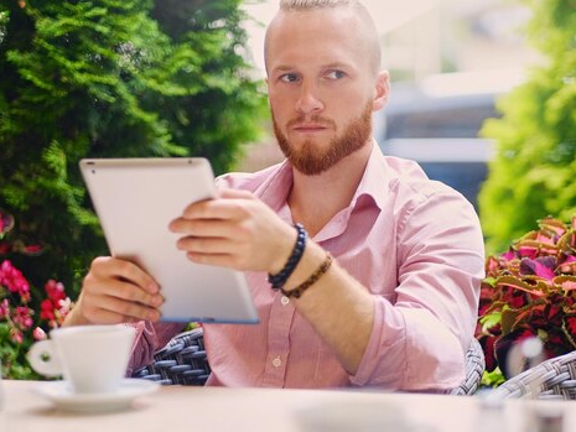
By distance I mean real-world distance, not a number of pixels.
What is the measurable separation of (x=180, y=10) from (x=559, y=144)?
1503 millimetres

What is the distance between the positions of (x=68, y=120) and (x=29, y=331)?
78 cm

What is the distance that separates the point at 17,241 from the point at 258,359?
2116mm

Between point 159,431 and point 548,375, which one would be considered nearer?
point 159,431

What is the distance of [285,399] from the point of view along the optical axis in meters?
1.41

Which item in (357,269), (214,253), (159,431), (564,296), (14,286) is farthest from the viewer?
(14,286)

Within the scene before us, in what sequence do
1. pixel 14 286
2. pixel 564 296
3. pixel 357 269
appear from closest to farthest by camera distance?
pixel 357 269 → pixel 564 296 → pixel 14 286

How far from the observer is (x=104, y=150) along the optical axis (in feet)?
13.2

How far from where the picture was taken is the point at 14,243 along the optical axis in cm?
390

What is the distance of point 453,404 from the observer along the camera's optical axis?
1.36 m

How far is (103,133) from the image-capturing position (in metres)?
4.01

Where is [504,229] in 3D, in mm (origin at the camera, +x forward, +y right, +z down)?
(3910, 788, 50)

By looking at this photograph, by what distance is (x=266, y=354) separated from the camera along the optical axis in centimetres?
198

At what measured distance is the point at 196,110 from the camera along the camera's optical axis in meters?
4.19

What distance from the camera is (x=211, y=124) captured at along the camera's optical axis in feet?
13.8

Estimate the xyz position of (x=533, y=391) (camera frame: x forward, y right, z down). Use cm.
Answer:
(110, 25, 18)

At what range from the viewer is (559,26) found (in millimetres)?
3831

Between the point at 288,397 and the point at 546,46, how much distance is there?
273cm

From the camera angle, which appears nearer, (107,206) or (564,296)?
(107,206)

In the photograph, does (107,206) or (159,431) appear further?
(107,206)

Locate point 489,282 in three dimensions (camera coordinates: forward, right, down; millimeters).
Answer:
(2577, 483, 160)

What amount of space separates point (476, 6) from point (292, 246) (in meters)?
4.72

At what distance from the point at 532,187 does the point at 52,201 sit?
1.73 metres
